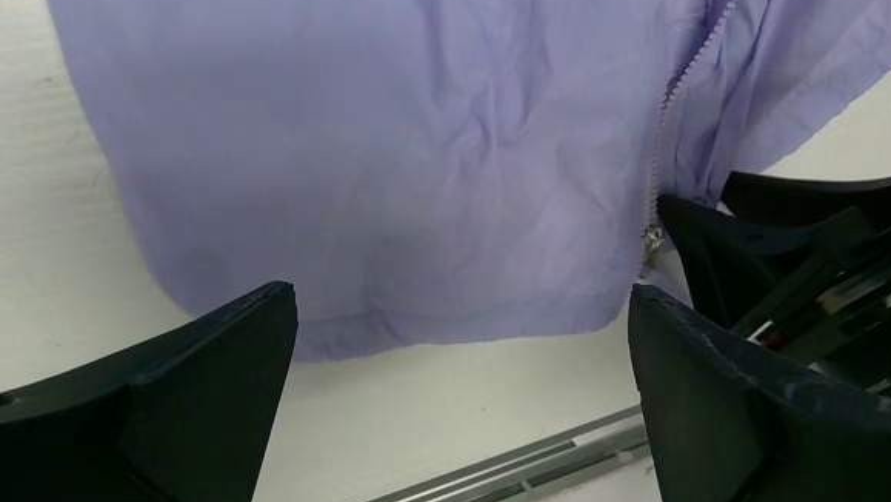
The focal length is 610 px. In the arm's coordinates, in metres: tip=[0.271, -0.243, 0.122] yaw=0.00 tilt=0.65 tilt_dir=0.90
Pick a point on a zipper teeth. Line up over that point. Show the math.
Zipper teeth: at (671, 96)
Spot straight below the gripper: (356, 181)
Error right in the picture ≈ 0.139 m
Error up in the picture ≈ 0.025 m
Picture right, in the arm's axes = (cos(yaw), sin(yaw)) = (cos(0.00), sin(0.00)) = (1.000, 0.000)
Picture up, in the arm's axes = (-sin(yaw), cos(yaw)) = (0.000, 1.000)
Move = error right × picture right + error up × picture up = 0.139 × (1.000, 0.000) + 0.025 × (0.000, 1.000) = (0.139, 0.025) m
New position = tip + move = (0.271, -0.243) + (0.139, 0.025) = (0.410, -0.218) m
Length of the move = √(0.139² + 0.025²) = 0.141 m
Lined up to begin with (within 0.02 m)? 0.141 ≥ 0.02, so no
